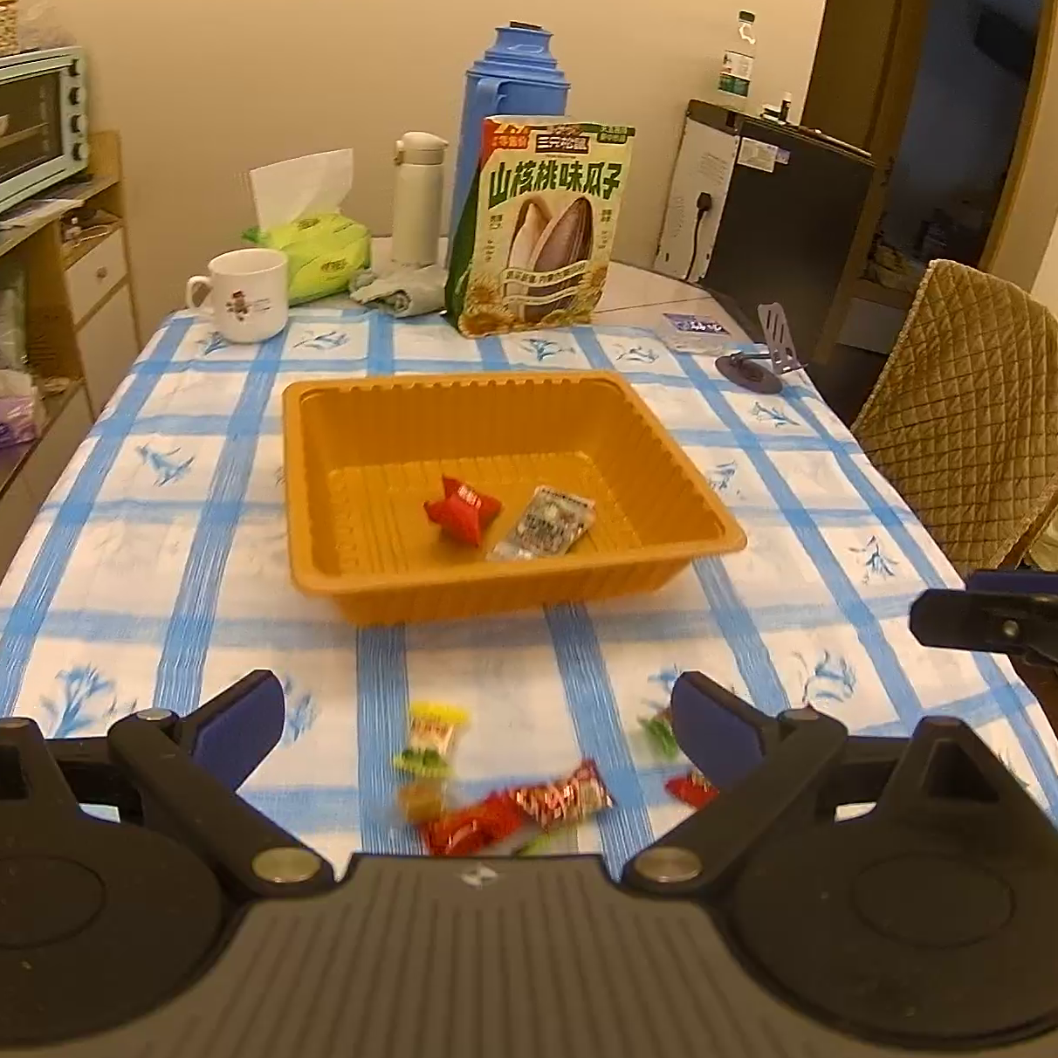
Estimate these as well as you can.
[request] How wide do my fingers need to spread to hold the red packet located at (461, 510)? Tell me briefly.
[reply] roughly 4.0 centimeters
[request] In the actual world, the red packet located at (461, 510) is how far from the orange tray located at (354, 580)? Tell me briefly.
[reply] About 12.1 centimeters, straight-line.
[request] What depth would a depth sensor at the camera report for the red packet located at (461, 510)? Tell me briefly.
[reply] Approximately 43.1 centimeters.
[request] Give the depth of the yellow-green candy located at (433, 732) relative to the camera. Tell me briefly.
[reply] Roughly 32.5 centimeters from the viewpoint.
